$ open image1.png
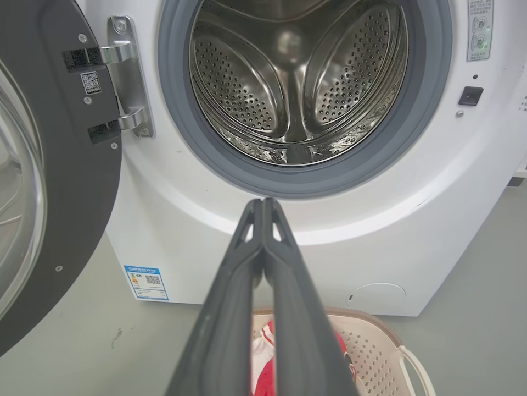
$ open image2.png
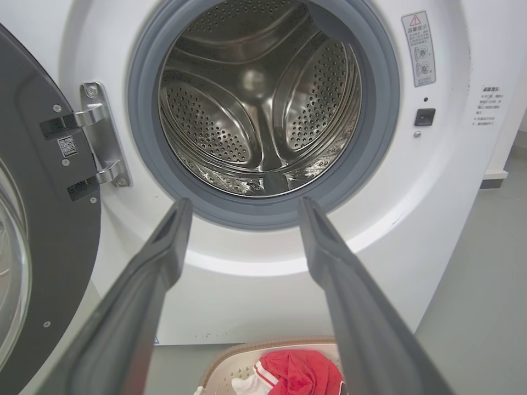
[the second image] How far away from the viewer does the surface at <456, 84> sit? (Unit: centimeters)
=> 31.9 centimetres
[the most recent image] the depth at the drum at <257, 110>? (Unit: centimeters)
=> 71.7 centimetres
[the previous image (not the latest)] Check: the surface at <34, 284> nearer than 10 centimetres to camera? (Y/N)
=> N
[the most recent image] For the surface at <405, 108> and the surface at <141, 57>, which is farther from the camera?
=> the surface at <405, 108>
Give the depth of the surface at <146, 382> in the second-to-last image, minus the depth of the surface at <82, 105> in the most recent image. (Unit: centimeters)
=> 17.5 centimetres
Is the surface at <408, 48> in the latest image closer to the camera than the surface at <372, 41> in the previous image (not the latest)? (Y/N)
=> Y
